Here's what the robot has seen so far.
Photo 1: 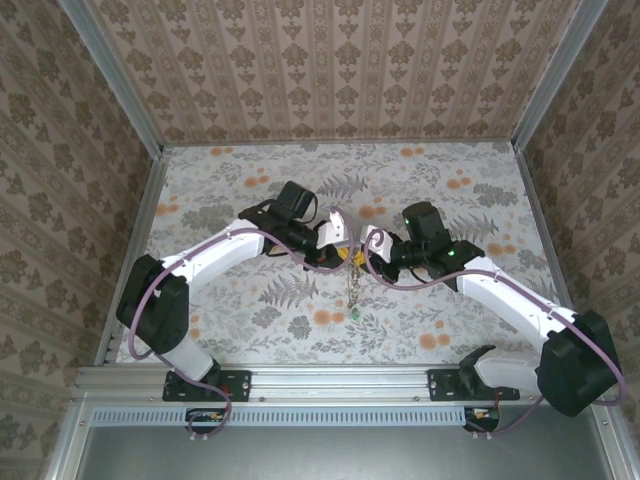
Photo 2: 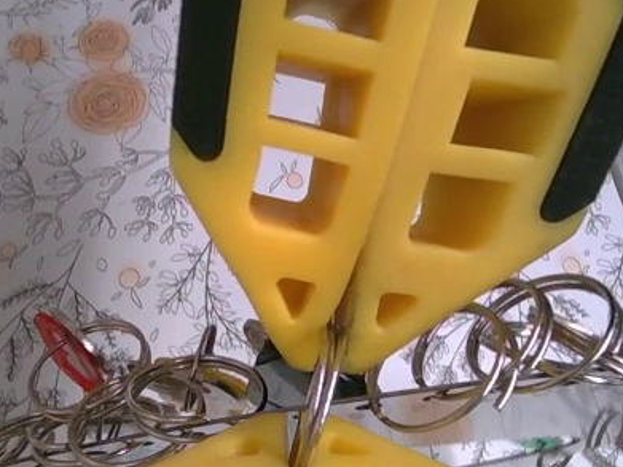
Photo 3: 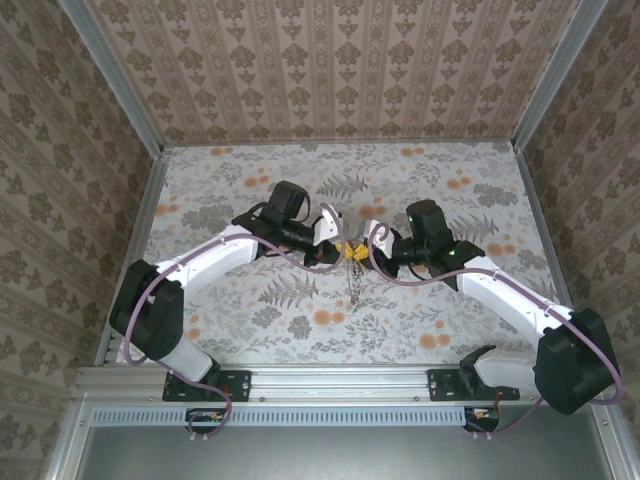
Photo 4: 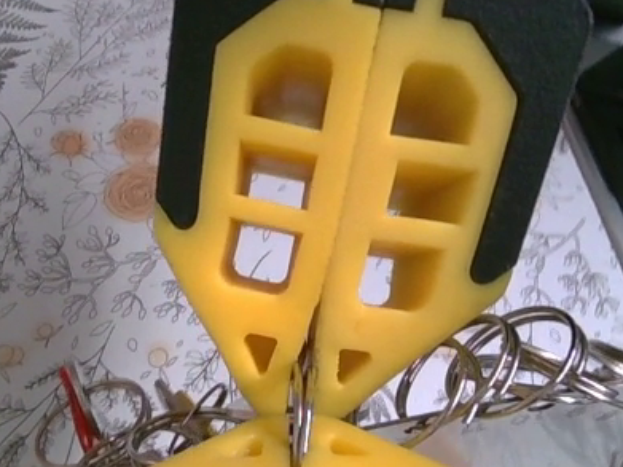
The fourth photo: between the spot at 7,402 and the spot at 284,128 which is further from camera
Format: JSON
{"result": "spot at 7,402"}

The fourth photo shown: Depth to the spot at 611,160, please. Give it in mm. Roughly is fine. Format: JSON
{"result_mm": 371}

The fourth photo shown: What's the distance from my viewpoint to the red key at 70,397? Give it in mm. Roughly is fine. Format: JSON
{"result_mm": 264}

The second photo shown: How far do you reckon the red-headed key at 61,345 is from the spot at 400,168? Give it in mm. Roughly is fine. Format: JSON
{"result_mm": 208}

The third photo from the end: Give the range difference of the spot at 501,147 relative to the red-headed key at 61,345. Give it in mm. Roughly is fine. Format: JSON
{"result_mm": -165}

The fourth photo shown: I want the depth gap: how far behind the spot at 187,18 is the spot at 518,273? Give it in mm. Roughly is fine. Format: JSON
{"result_mm": 250}

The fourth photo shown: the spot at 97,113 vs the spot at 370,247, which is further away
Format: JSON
{"result": "spot at 97,113"}

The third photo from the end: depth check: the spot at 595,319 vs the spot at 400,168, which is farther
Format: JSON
{"result": "spot at 595,319"}

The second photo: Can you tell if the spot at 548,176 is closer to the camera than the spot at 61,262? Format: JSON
{"result": true}

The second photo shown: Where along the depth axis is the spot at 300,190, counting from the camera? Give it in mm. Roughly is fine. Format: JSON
{"result_mm": 296}

